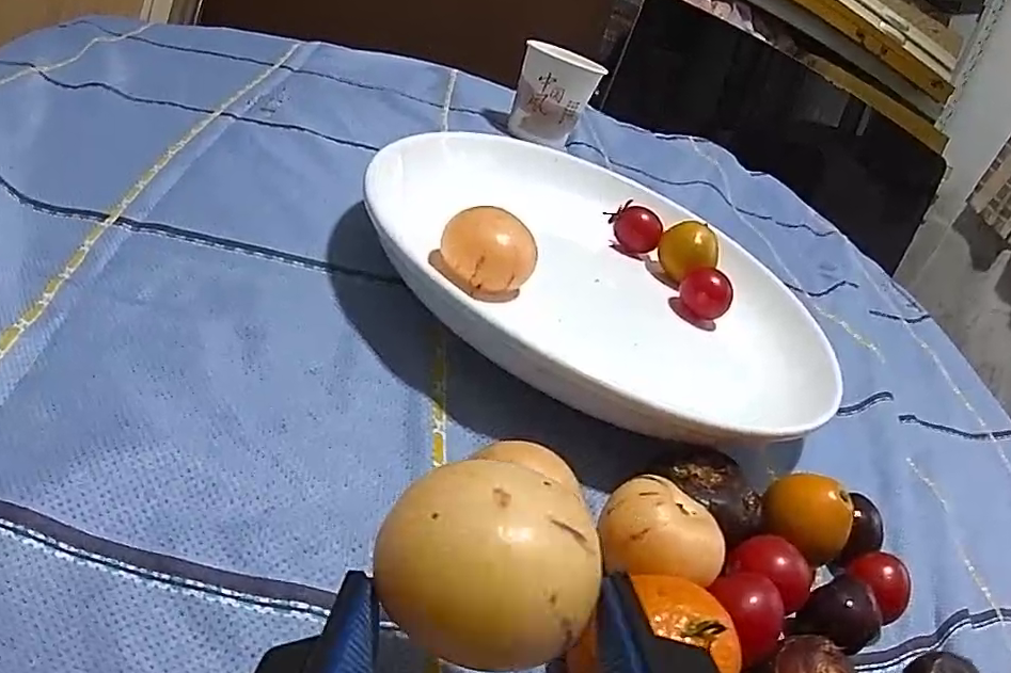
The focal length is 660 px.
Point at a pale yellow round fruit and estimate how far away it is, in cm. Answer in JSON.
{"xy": [487, 564], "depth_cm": 10.3}
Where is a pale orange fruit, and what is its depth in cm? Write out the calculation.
Location: (490, 246)
Opposite edges: (445, 224), (526, 279)
Span in pixels = sqrt((526 - 445)**2 + (279 - 224)**2) = 98 px
True span ~ 4.3 cm
Depth = focal length * true span / span in pixels = 660 * 4.3 / 98 = 29.0 cm
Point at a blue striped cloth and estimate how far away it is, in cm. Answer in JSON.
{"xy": [68, 474], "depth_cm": 16.0}
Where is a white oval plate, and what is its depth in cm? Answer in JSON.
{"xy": [709, 394], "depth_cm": 29.2}
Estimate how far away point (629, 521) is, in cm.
18.3
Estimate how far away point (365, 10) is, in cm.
110.9
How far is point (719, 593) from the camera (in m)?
0.182
